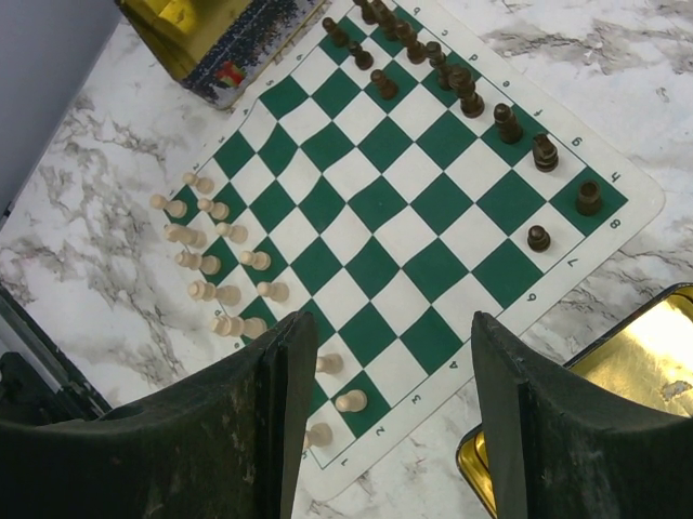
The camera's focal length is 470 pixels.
> does the gripper need to shift left to line up with the dark brown pawn at 545,148
Answer yes or no.
No
> How much do the fingers need to go left or right to get in line with the board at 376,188? (in inches)
About 0.8 in to the left.
> Tell the distance of the fingers tips to the gold tin at 678,359. (in inches)
Close to 8.7 in.
> How far off is the dark brown pawn at 545,148 from whoever took this picture? (in inches)
Its depth is about 12.0 in.
> how far in front of the tool tip is the board, along the approach
(in inches)
Approx. 8.3 in.
